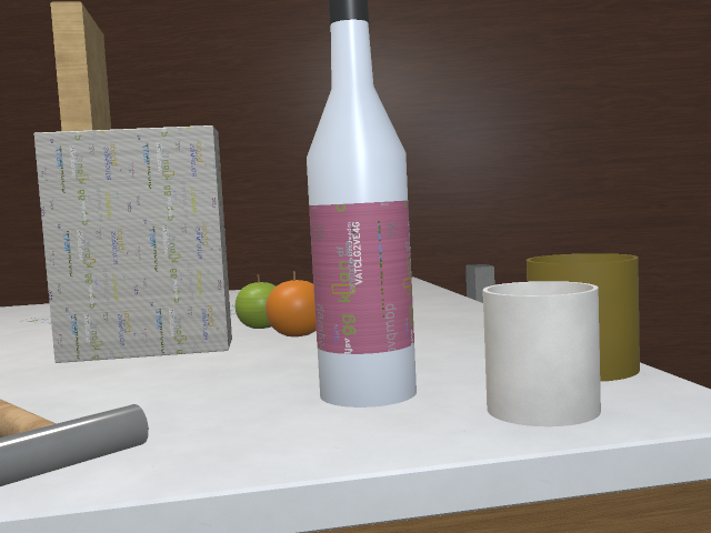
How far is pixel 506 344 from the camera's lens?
1.597ft

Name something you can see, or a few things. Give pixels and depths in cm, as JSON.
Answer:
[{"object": "bottle", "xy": [360, 231], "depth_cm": 53.2}, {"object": "box", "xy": [133, 242], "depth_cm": 75.8}, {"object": "mug", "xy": [542, 352], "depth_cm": 47.5}]

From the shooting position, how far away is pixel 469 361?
67.4cm

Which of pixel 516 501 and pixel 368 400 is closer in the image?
pixel 516 501

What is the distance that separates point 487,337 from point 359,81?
0.208 m

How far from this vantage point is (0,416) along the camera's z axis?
19.20 inches

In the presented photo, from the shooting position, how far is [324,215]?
1.774 ft

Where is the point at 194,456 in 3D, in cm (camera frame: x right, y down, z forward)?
(-9.9, 11.8, 45.6)

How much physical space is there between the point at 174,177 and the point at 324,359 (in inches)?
11.93

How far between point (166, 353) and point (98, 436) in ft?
1.054

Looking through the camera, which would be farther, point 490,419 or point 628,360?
point 628,360

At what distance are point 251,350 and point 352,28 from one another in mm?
368

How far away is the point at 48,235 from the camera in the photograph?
2.457ft

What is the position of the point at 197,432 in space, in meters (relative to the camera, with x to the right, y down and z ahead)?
(-0.108, 0.114, 0.505)

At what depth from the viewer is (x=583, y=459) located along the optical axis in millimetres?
436

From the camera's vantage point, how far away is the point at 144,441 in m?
0.480

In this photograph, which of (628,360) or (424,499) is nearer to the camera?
(424,499)

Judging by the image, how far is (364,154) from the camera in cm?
52.8
